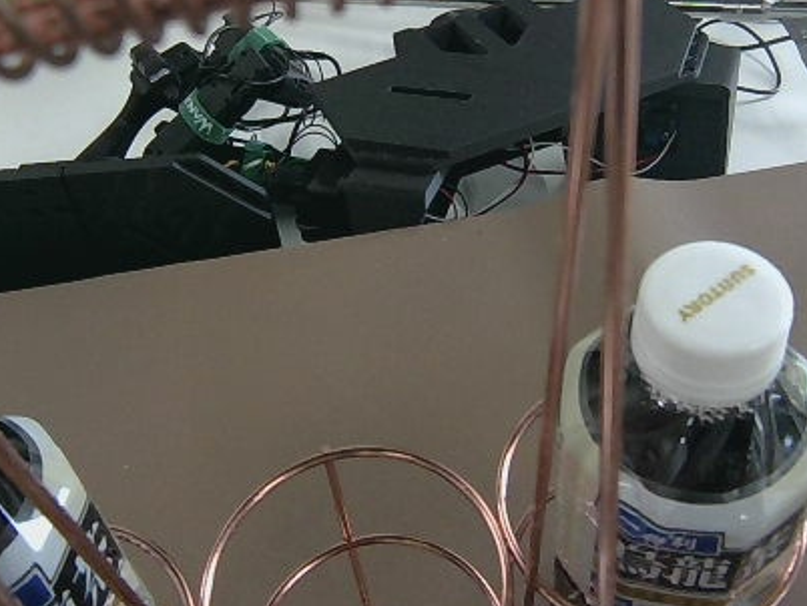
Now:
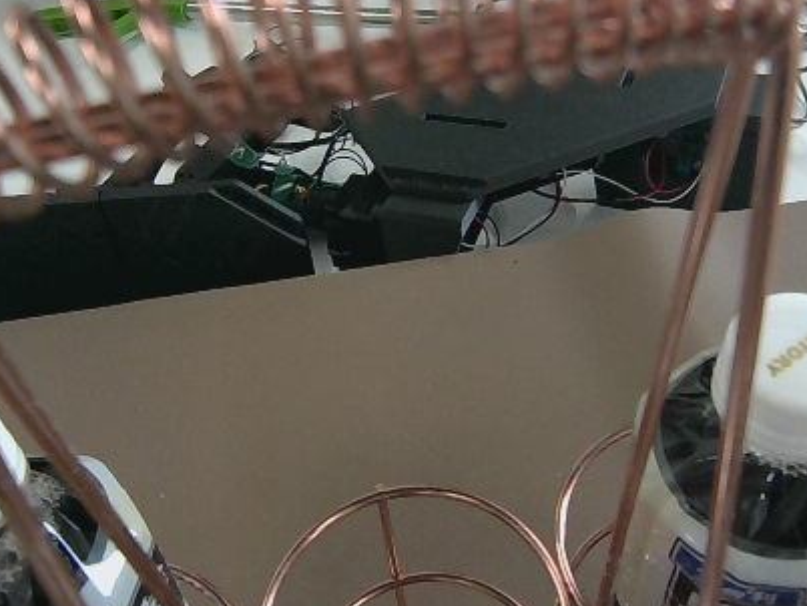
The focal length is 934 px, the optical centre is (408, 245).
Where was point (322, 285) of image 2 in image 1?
[285, 257]
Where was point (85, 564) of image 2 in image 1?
[15, 520]
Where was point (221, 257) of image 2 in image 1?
[187, 231]
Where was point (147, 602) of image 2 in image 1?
[81, 559]
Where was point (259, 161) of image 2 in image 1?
[229, 137]
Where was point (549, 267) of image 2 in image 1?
[511, 237]
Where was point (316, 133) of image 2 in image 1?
[285, 109]
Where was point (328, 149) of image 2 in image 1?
[296, 125]
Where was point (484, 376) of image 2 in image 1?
[446, 344]
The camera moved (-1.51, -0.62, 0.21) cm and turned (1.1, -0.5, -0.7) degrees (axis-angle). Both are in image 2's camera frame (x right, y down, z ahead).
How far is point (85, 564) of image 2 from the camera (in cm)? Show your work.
Same point in image 1: (15, 520)
Lens distortion: small
Corrected for the turn = (15, 520) rotated by (-1.1, 0.5, 0.7) degrees = (19, 534)
Parallax in x = 19 - 85 = -66 px
Pixels from centre = 19 - 408 = -389 px
Depth = (focal length * move right - pixels from centre * move ahead) / parallax = (934 * (-1.51) - (-389) * 0.21) / (-66) = (-1410.34 - (-81.69)) / (-66) = -1328.65 / (-66) = 20.1 cm
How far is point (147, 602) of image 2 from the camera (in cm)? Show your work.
Same point in image 1: (81, 559)
Lens distortion: small
Corrected for the turn = (81, 559) rotated by (-1.1, 0.5, 0.7) degrees = (84, 574)
Parallax in x = 84 - 147 = -63 px
Pixels from centre = 84 - 408 = -324 px
Depth = (focal length * move right - pixels from centre * move ahead) / parallax = (934 * (-1.51) - (-324) * 0.21) / (-63) = (-1410.34 - (-68.04)) / (-63) = -1342.3 / (-63) = 21.3 cm
